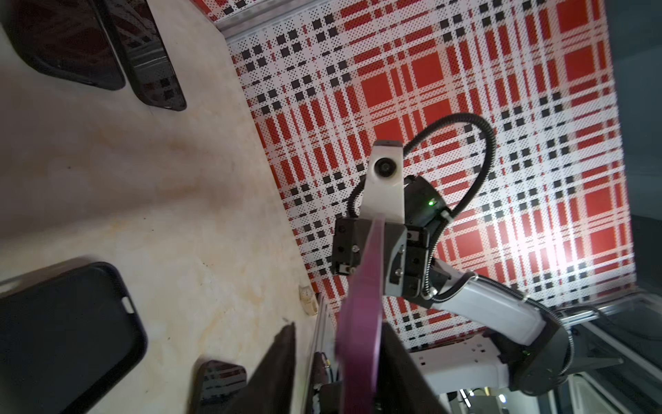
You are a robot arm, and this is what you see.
From the viewpoint of this photo, the point at (x=176, y=274) is 23.1 centimeters away.
From the viewpoint of this photo, the point at (x=250, y=203) is 43.4 centimeters away.
The distance from the point at (x=176, y=274) to the point at (x=103, y=74) is 18.1 centimeters.
Comparing how far the point at (x=556, y=143) and the point at (x=103, y=74) are from the camera, the farther is the point at (x=556, y=143).
The point at (x=471, y=385) is at a depth of 39.2 centimeters.
Of the point at (x=140, y=184) and the point at (x=277, y=228), the camera is closer to the point at (x=140, y=184).
The actual distance between the point at (x=250, y=203) and the point at (x=471, y=385) is close to 48.3 centimeters.
